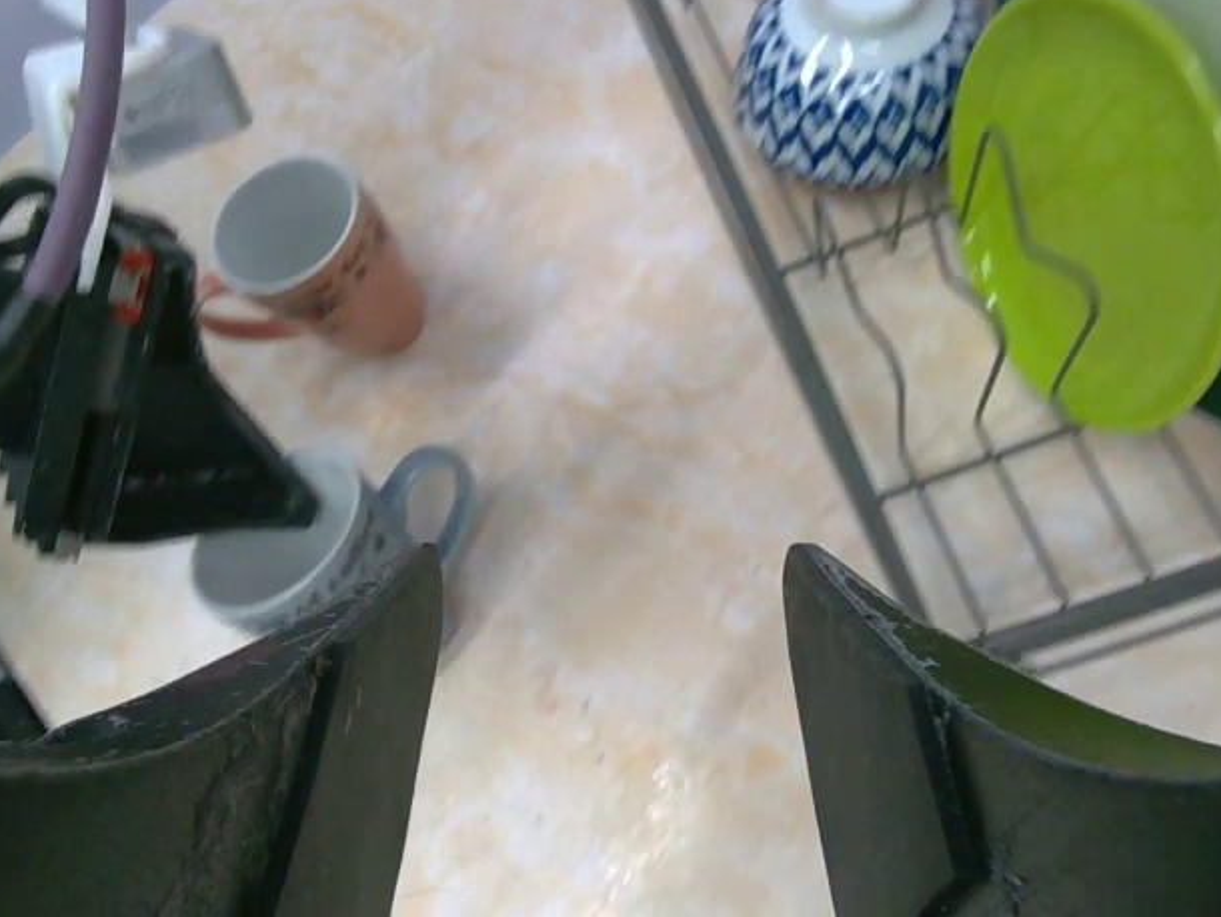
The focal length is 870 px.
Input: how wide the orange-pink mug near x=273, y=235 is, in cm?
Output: 8.0
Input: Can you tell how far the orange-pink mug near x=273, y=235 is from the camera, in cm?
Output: 38.6
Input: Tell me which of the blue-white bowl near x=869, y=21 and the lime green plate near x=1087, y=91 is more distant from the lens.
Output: blue-white bowl
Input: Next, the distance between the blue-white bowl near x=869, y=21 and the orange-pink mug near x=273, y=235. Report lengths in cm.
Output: 26.9
